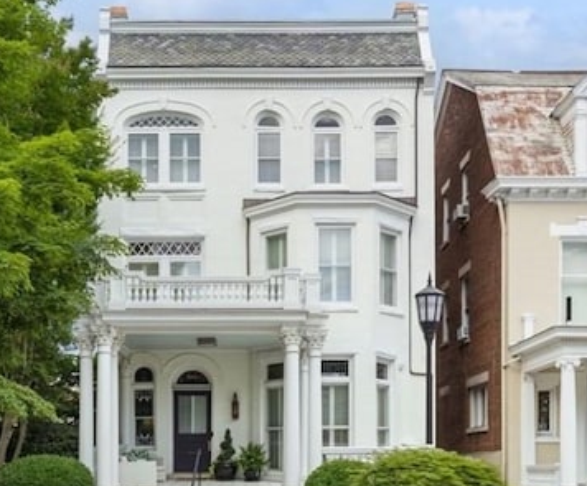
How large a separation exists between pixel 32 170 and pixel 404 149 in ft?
43.8

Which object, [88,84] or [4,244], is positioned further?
[88,84]

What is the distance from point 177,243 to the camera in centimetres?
2560

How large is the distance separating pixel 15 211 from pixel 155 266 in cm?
1318

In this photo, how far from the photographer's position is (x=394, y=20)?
88.2 ft

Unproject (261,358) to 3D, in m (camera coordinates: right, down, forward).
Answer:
(-0.70, 2.50, 25.28)

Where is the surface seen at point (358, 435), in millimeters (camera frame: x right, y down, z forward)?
(1358, 4030, 24411)

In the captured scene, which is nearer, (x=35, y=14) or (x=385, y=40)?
(x=35, y=14)

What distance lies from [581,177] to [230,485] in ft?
31.2

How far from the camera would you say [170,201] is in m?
25.6

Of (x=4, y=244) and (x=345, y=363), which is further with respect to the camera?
(x=345, y=363)

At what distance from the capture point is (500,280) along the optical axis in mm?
24510

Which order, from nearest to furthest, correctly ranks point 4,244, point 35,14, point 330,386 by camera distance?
point 4,244 < point 35,14 < point 330,386

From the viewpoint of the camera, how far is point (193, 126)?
25.8 m

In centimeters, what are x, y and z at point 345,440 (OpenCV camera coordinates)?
(109, 417, 2459)

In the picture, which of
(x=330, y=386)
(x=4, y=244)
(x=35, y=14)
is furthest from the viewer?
(x=330, y=386)

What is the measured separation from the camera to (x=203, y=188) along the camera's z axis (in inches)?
1008

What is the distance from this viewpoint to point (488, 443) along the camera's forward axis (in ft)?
83.6

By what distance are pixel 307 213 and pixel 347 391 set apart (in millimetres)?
3856

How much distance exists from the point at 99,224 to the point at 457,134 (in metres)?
10.1

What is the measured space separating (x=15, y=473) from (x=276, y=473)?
7.11 meters

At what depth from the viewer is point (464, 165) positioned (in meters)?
27.9

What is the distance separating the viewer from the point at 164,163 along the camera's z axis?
25658 millimetres
